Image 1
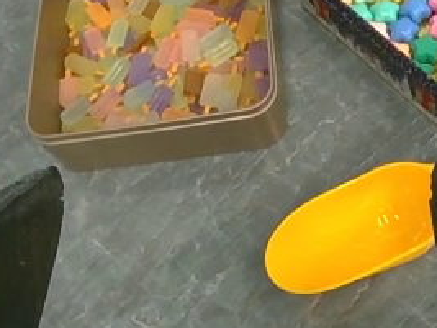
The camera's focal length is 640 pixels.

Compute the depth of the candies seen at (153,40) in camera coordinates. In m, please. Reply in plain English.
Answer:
0.532 meters, roughly.
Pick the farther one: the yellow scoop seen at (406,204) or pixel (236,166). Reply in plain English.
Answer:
Pixel (236,166) is farther.
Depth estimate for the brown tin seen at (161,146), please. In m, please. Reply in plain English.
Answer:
The depth is 0.470 meters.
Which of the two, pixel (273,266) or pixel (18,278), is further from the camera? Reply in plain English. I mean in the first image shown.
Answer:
The farther one is pixel (273,266).
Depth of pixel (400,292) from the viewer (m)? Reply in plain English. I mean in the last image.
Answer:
I'd estimate 0.418 meters.
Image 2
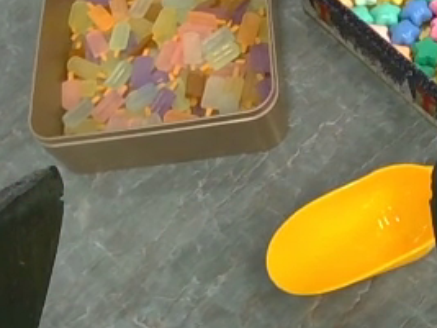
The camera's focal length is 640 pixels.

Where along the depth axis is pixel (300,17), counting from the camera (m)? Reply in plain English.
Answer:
It's roughly 0.523 meters from the lens.
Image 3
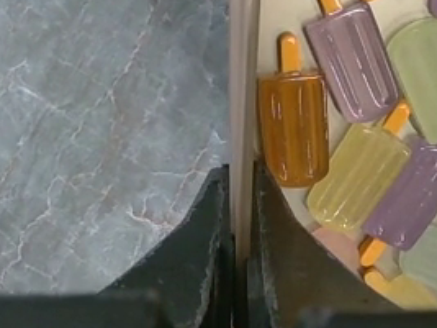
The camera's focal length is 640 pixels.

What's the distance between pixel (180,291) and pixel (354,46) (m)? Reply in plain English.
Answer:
About 0.081 meters, straight-line.
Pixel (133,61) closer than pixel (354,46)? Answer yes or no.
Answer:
No
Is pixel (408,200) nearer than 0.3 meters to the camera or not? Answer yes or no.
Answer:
Yes
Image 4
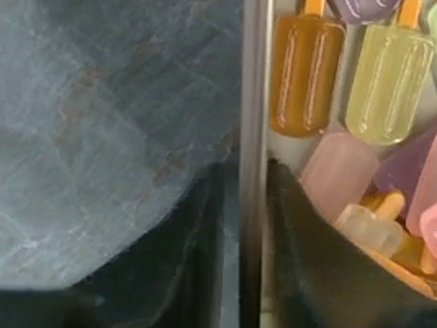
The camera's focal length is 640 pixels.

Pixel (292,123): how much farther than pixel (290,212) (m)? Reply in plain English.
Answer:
0.026 meters behind.
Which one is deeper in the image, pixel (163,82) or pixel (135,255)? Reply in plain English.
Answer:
Pixel (163,82) is farther.
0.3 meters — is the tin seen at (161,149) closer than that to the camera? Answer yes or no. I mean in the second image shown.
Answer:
No
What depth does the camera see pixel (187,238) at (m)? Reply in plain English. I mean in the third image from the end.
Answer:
That's 0.469 meters.
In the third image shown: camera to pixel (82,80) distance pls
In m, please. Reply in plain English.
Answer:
The depth is 0.251 meters.
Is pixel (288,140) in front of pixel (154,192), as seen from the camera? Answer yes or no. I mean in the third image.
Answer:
Yes
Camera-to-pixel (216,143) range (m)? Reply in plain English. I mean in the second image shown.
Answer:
The camera is 0.467 meters from pixel (216,143).
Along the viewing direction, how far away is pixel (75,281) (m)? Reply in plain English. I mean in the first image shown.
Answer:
It's 0.474 meters away.
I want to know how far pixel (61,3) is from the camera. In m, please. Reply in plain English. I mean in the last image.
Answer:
Depth: 0.138 meters.
